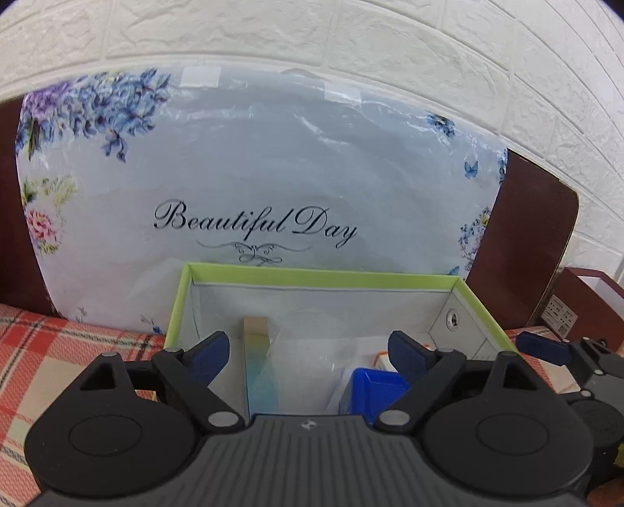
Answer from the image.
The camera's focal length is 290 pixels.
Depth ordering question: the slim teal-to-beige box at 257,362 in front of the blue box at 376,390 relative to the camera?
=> nope
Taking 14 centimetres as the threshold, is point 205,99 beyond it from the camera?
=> yep
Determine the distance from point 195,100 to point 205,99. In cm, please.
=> roughly 0.7 centimetres
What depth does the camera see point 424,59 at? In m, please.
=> roughly 0.195 metres
